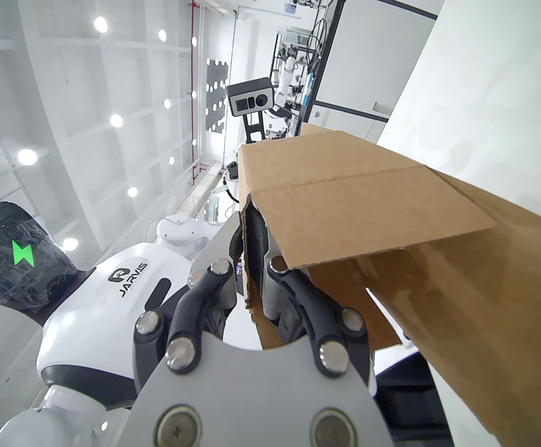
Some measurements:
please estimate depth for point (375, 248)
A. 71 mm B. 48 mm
A
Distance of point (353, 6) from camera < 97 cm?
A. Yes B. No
A
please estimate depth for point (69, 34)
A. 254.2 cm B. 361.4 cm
A
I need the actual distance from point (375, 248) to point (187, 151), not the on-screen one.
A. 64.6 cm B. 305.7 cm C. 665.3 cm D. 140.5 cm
C
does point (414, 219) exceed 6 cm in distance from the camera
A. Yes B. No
A
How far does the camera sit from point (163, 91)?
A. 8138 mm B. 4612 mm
B
